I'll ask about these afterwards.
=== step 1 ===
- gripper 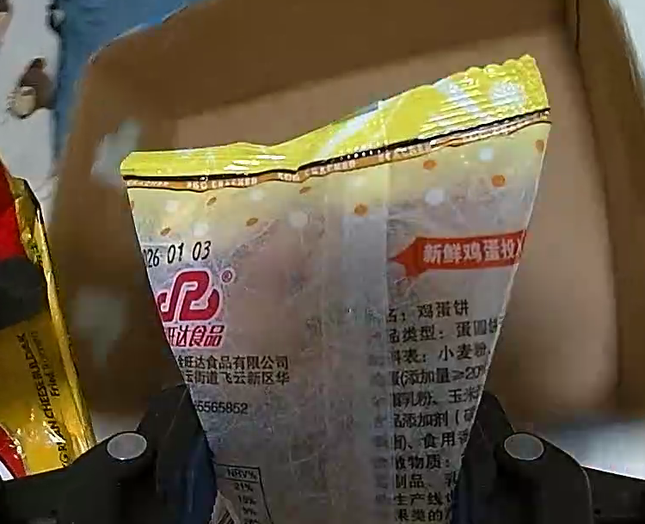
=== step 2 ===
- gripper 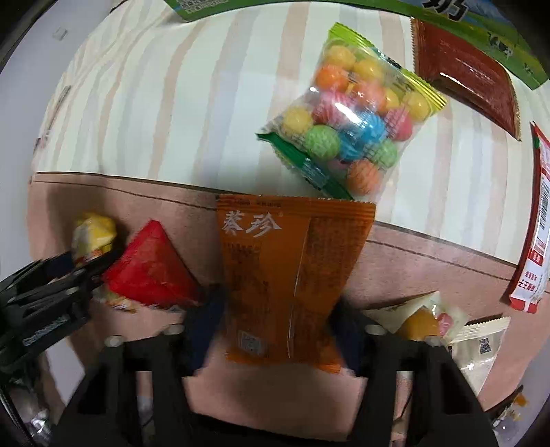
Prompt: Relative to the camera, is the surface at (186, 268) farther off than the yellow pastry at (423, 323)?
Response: Yes

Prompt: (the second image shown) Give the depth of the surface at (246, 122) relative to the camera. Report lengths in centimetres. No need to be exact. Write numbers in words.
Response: Eleven centimetres

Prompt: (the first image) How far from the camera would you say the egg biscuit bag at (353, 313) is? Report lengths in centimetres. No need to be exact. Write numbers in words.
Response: Eight centimetres

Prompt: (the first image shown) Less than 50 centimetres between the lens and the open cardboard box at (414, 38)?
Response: Yes

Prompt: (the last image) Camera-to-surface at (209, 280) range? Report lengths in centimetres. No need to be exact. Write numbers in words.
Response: Thirteen centimetres

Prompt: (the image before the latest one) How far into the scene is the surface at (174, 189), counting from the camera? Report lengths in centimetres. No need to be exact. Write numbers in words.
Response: Eight centimetres

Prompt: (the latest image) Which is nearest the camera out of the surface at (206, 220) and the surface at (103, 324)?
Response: The surface at (206, 220)

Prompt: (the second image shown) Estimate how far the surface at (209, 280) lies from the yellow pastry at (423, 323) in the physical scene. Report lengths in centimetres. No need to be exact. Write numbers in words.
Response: Thirteen centimetres

